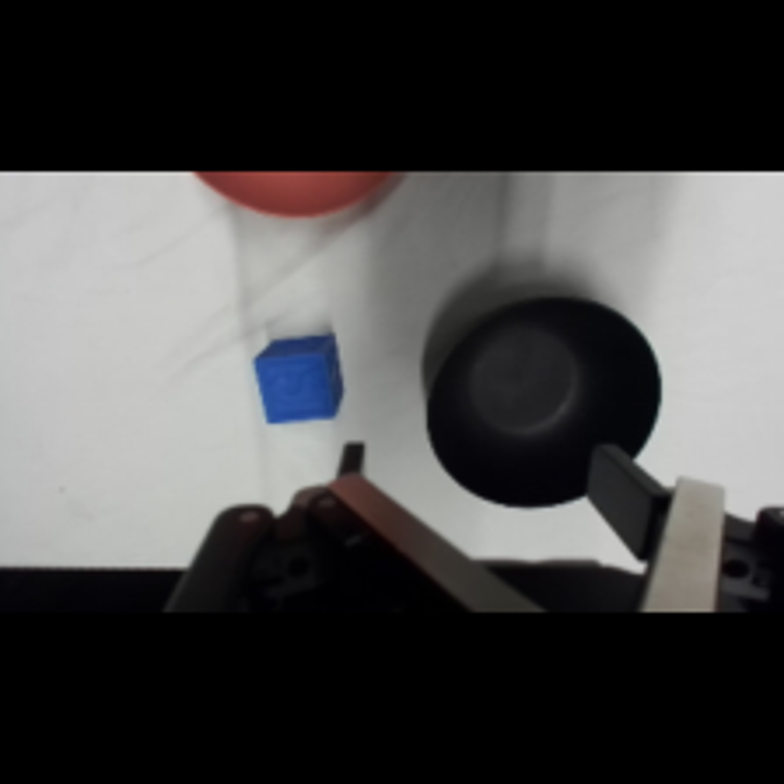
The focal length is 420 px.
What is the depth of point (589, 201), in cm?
32.6
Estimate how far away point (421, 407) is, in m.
0.392
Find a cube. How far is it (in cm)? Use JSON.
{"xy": [299, 379], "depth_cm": 33.2}
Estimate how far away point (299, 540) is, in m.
0.101
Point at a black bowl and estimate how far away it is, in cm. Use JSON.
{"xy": [544, 400], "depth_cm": 38.4}
